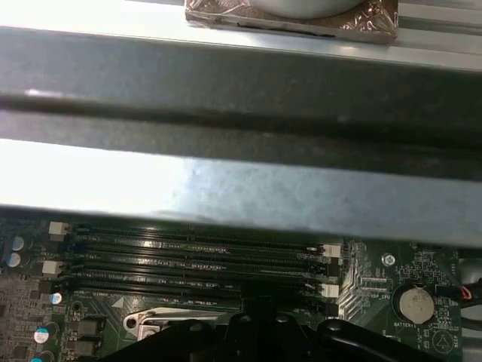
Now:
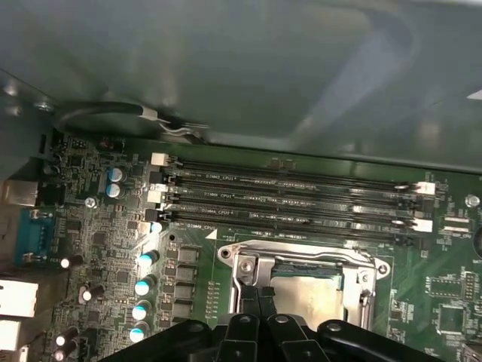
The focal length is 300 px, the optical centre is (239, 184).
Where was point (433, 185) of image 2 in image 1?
[338, 247]
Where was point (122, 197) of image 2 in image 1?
[26, 266]
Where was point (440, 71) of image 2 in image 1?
moved
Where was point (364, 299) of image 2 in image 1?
out of view
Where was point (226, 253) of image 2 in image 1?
[132, 322]
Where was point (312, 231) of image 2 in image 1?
[222, 297]
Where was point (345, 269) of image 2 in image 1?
hidden
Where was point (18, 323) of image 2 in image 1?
out of view
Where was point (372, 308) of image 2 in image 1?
out of view
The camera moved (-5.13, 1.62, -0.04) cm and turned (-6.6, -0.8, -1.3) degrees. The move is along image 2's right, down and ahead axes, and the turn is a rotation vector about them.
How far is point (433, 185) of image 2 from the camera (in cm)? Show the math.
In image 1: (338, 247)
Lens distortion: small
With the camera's turn undone = (338, 247) rotated by (6.6, 0.8, 1.3) degrees = (340, 214)
Disparity in x = 340 - 433 = -93 px
Pixels from centre = 340 - 239 = 101 px
Depth = (focal length · move right - pixels from centre · move ahead) / disparity = (300 · (-5.13) - 101 · (-0.04)) / (-93) = (-1539 - (-4.04)) / (-93) = -1534.96 / (-93) = 16.5 cm
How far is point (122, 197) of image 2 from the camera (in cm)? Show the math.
In image 1: (26, 266)
Lens distortion: small
With the camera's turn undone = (26, 266) rotated by (6.6, 0.8, 1.3) degrees = (36, 225)
Disparity in x = 36 - 122 = -86 px
Pixels from centre = 36 - 239 = -203 px
Depth = (focal length · move right - pixels from centre · move ahead) / disparity = (300 · (-5.13) - (-203) · (-0.04)) / (-86) = (-1539 - 8.12) / (-86) = -1547.12 / (-86) = 18.0 cm
